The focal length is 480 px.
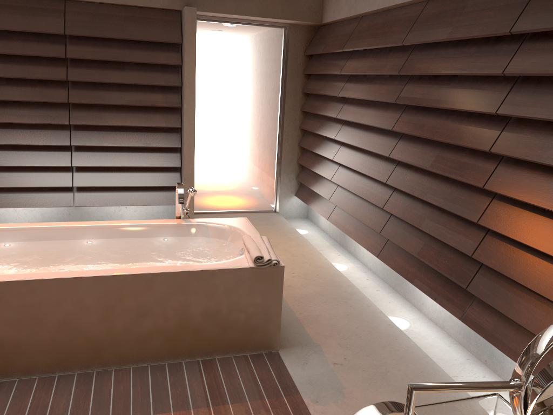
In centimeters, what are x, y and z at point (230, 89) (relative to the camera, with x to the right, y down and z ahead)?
(-47, -121, 492)

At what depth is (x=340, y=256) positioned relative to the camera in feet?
14.2

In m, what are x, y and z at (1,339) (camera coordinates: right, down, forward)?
(-1.26, 0.60, 2.20)

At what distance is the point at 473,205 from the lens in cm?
260

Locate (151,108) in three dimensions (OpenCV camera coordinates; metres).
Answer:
(-1.17, -0.92, 4.49)

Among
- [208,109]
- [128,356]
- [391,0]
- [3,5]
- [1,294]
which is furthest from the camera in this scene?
[208,109]

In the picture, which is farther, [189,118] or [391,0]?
[189,118]

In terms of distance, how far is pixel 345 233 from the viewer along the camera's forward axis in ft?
13.4

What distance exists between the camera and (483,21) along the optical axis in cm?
250

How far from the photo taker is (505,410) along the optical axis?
100cm

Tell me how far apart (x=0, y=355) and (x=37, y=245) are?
772 mm

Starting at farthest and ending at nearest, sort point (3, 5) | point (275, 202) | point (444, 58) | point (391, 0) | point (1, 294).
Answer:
1. point (275, 202)
2. point (3, 5)
3. point (391, 0)
4. point (444, 58)
5. point (1, 294)

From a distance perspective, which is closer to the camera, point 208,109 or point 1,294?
point 1,294

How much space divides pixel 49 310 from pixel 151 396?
0.62 metres

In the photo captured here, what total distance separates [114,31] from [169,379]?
124 inches

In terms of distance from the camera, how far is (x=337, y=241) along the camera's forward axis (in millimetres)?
4708

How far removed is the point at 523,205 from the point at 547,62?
2.18 feet

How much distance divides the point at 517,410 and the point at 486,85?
2321 mm

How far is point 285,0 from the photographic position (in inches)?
180

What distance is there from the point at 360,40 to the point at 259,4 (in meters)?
1.22

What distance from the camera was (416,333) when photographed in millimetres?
3043

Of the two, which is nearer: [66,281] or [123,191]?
[66,281]

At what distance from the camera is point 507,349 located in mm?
2342
